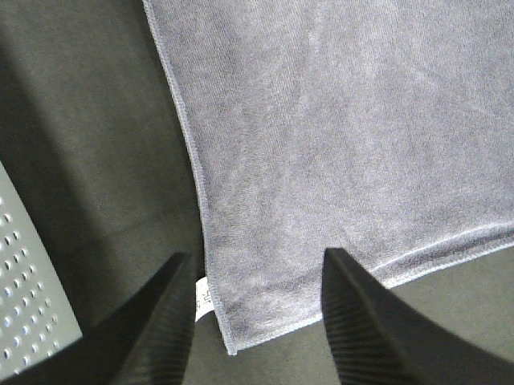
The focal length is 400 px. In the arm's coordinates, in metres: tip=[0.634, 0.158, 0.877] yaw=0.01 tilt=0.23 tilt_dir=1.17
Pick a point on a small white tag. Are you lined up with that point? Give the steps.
Small white tag: pixel (204, 301)
Spot straight below the gripper: (231, 188)
Gap right in the image: about -0.017 m
Gap up in the image: about -0.075 m
Image right, in the arm's axes = (cos(yaw), sin(yaw)) = (cos(0.01), sin(0.01)) = (1.000, 0.010)
Image up, in the arm's axes = (-sin(yaw), cos(yaw)) = (-0.010, 1.000)
Move = gap right * image right + gap up * image up = -0.017 * (1.000, 0.010) + (-0.075) * (-0.010, 1.000) = (-0.016, -0.075) m
New position = tip + move = (0.634, 0.158) + (-0.016, -0.075) = (0.618, 0.083) m
Distance to move = sqrt((-0.016)^2 + (-0.075)^2) = 0.077 m
Lined up (within 0.02 m)? 0.077 >= 0.02, so no
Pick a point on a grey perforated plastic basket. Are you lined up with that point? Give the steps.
Grey perforated plastic basket: pixel (38, 325)
Spot straight below the gripper: (231, 188)
Gap right in the image: about -0.103 m
Gap up in the image: about -0.062 m
Image right, in the arm's axes = (cos(yaw), sin(yaw)) = (cos(0.01), sin(0.01)) = (1.000, 0.010)
Image up, in the arm's axes = (-sin(yaw), cos(yaw)) = (-0.010, 1.000)
Move = gap right * image right + gap up * image up = -0.103 * (1.000, 0.010) + (-0.062) * (-0.010, 1.000) = (-0.102, -0.063) m
New position = tip + move = (0.634, 0.158) + (-0.102, -0.063) = (0.532, 0.095) m
Distance to move = sqrt((-0.102)^2 + (-0.063)^2) = 0.120 m
Lined up (within 0.02 m)? 0.120 >= 0.02, so no
